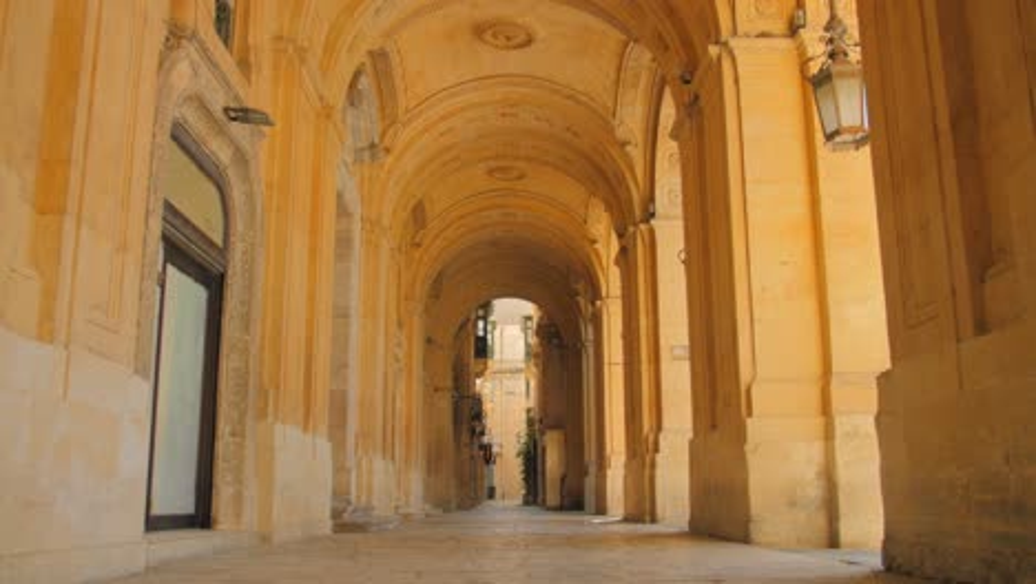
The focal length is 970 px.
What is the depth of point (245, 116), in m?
7.465
